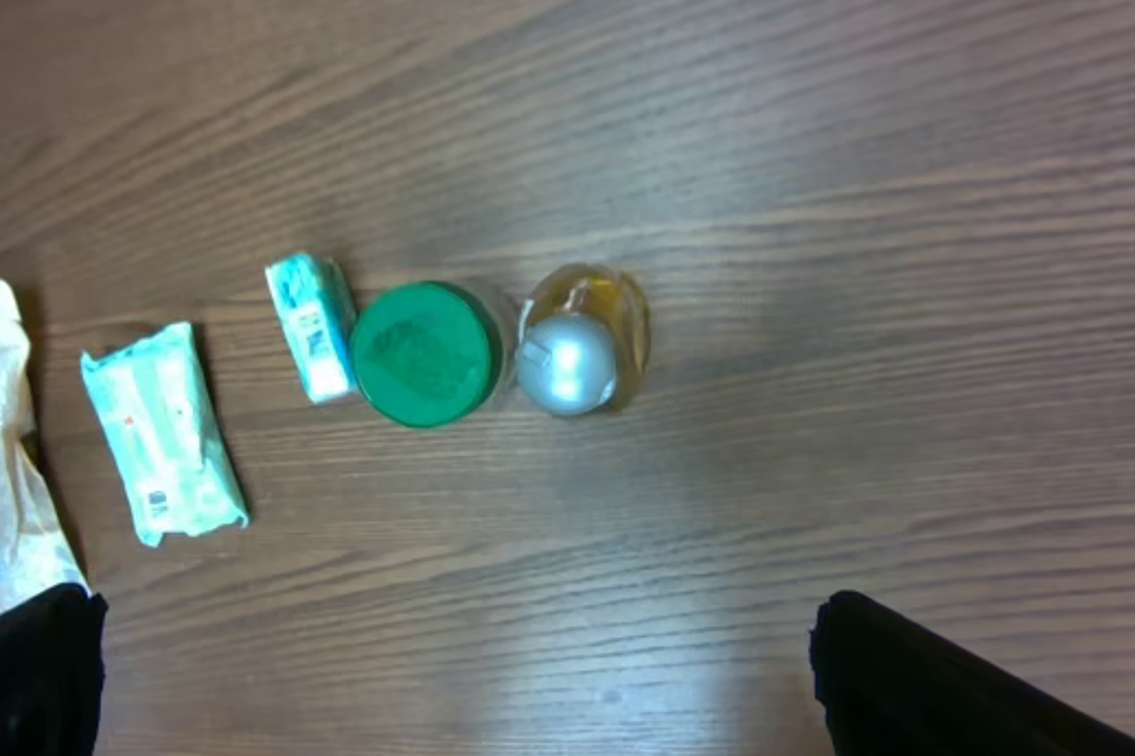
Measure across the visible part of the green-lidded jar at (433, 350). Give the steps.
Actual span ≈ 6.3 cm
Opposite edges: (433, 283), (433, 426)
Span in pixels = 426 - 283 = 143 px
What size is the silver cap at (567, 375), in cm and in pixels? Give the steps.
Actual span ≈ 3.1 cm
Opposite edges: (567, 316), (567, 415)
Span in pixels = 415 - 316 = 99 px
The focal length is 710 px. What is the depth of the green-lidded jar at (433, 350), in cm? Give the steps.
Distance = focal length * actual span / span in pixels = 710 * 6.3 / 143 = 31.3 cm
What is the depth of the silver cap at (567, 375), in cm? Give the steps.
Distance = focal length * actual span / span in pixels = 710 * 3.1 / 99 = 22.2 cm
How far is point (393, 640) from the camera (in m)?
0.430
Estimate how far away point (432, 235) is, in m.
0.394
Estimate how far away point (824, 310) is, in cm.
34.8
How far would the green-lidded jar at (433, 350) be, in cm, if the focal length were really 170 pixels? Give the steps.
Distance = focal length * actual span / span in pixels = 170 * 6.3 / 143 = 7.5 cm
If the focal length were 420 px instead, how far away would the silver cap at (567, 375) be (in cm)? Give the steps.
Distance = focal length * actual span / span in pixels = 420 * 3.1 / 99 = 13.2 cm
